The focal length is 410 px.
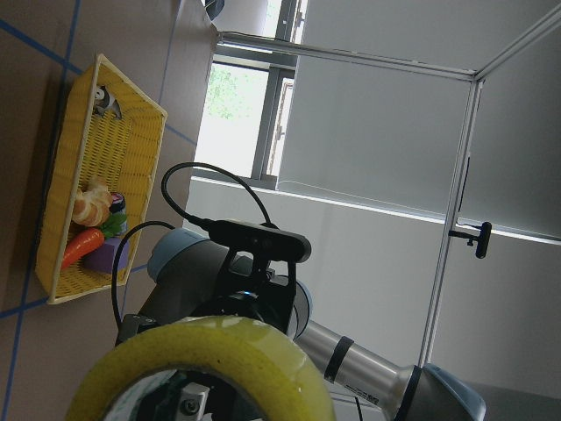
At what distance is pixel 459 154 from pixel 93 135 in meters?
1.130

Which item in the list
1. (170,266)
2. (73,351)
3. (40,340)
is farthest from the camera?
(73,351)

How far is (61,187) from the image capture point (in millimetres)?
631

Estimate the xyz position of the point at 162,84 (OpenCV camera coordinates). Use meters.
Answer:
(-0.301, -0.325, 1.038)

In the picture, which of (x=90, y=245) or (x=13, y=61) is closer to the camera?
(x=13, y=61)

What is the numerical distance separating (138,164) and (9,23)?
1.320ft

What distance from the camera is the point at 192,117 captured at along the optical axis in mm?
1328

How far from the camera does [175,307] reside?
0.421m

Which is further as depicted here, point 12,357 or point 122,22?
point 122,22

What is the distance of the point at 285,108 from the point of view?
2.849 m

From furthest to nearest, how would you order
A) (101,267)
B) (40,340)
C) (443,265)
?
(443,265) > (101,267) > (40,340)

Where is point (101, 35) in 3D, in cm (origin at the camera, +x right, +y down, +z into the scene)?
(-32.0, -31.6, 72.5)

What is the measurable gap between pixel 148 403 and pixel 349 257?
2389 mm

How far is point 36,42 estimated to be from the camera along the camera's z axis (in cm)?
57.0

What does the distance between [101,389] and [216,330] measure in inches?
1.97

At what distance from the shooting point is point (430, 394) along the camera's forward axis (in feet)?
2.045

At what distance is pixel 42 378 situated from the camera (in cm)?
73.7

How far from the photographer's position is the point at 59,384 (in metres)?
0.799

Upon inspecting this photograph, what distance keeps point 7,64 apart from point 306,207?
6.867 feet

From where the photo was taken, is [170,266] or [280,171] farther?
[280,171]

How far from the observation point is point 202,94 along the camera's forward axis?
4.503ft

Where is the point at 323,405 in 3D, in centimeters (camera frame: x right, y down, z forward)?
(1.7, 7.7, 16.3)

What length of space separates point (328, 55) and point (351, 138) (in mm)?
1273
